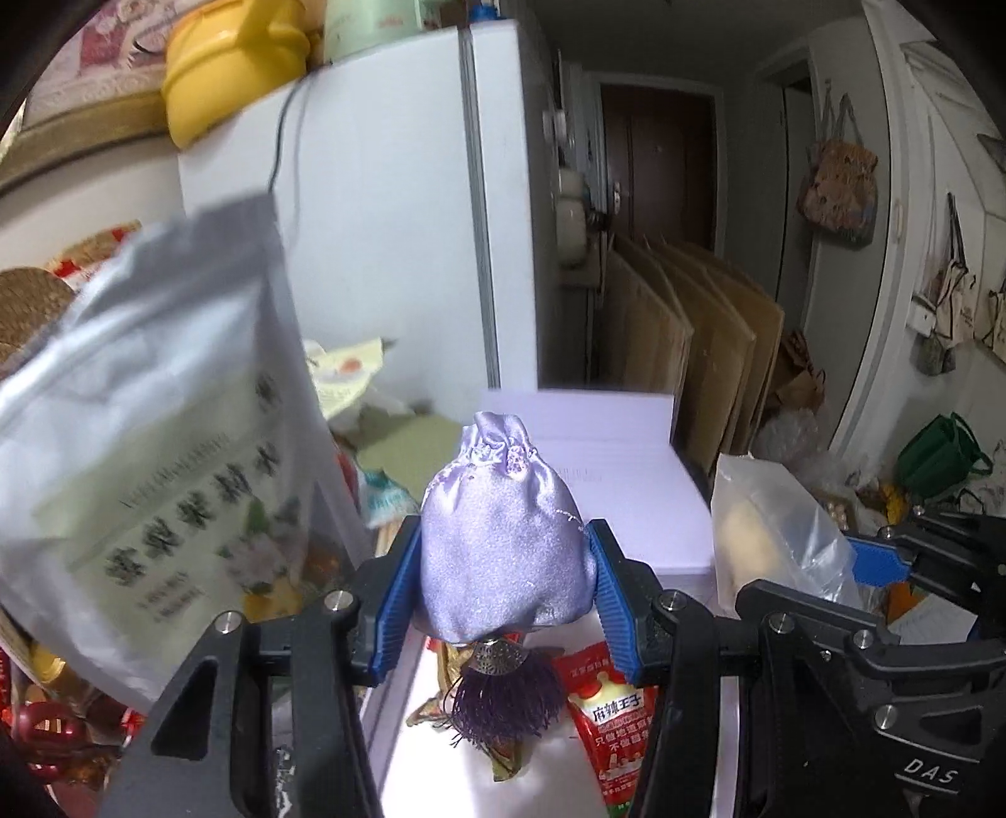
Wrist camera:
For the packet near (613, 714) versus the white fridge near (417, 189) in the camera frame, the vertical direction is down.
In distance from the camera, the white fridge near (417, 189) compared with the lilac satin pouch is farther.
The displacement taking the lilac satin pouch near (508, 560) to the packet near (613, 714), expressed in the camera's left/right, up/down and forward/back, is 0.067 m right, 0.142 m down and 0.088 m forward.
For the white fridge near (417, 189) to get to the packet, it must be dragged across the image to the right.
